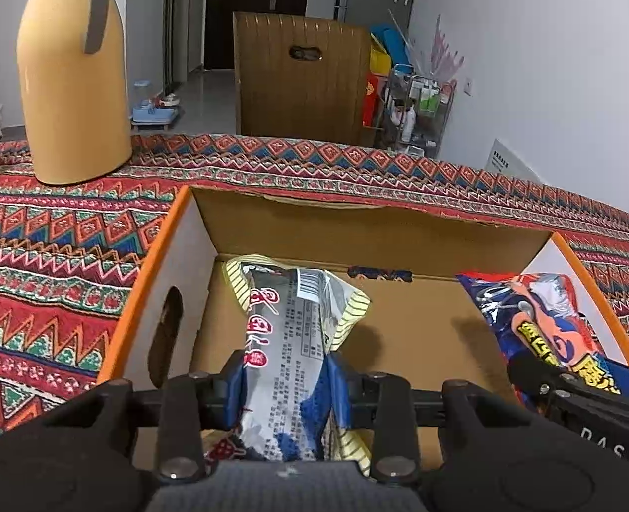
What is the distance between the spot at pixel (106,1) and the spot at pixel (508,242), measured point to point? Answer in centimetres.
Approximately 43.8 cm.
What is the distance between the spot at pixel (234,242) and the spot at pixel (569,218), measured point to point? Answer in centimetres.
Approximately 52.6 cm.
What is the distance between the spot at pixel (152,375) and the spot at pixel (536,222), measured point to point? Answer in centimetres.
Approximately 50.3 cm.
Tell me how far into the scene the spot at pixel (152,375) sits, measured from the camera. Answer in centimetres.
Approximately 16.7 cm.
is the spot at pixel (234,242) closer than 70 cm to the camera
Yep.
What's the camera depth reading for the spot at pixel (536,222)? Answer in centimetres.
Approximately 45.6 cm.
